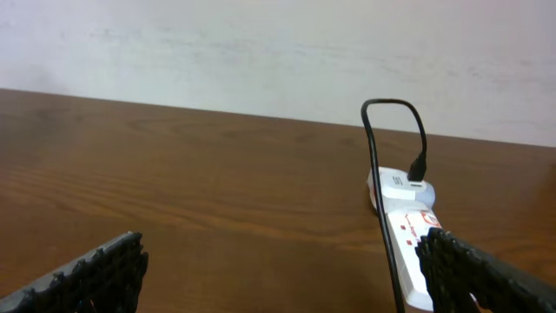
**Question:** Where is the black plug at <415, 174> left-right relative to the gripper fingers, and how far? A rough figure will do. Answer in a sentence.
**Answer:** To be in line with the black plug at <415, 174>, the fingertips should slide 16 cm to the right.

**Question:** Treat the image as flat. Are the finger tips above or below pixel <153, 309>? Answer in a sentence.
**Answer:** In the image, the finger tips are above pixel <153, 309>.

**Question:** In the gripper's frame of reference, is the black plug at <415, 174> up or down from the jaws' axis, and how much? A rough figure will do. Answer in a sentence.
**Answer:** For the arm to point straight at the black plug at <415, 174>, its up/down shift in gripper coordinates is 9 cm down.

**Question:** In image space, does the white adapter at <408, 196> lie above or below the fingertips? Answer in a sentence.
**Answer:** In the picture, the white adapter at <408, 196> is above the fingertips.

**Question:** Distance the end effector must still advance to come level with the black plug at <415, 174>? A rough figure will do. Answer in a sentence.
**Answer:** Moving straight along its axis, the tool tip reaches the level of the black plug at <415, 174> after 22 cm.

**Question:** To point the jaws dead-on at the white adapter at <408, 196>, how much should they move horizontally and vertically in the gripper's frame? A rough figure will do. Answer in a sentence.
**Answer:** The alignment correction needed for the white adapter at <408, 196> in gripper coordinates is 15 cm to the right and 10 cm down.

